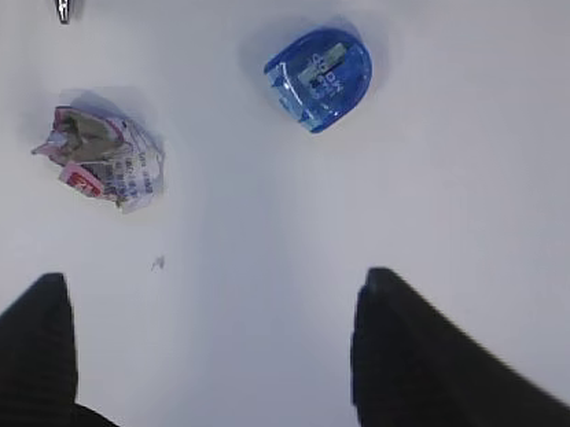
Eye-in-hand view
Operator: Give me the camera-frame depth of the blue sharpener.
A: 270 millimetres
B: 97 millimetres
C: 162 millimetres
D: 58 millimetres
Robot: A
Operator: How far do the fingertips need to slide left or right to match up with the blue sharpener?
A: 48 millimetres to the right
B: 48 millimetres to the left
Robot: A
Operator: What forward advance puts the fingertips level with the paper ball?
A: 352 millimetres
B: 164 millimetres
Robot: B
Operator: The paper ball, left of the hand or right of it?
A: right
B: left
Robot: B
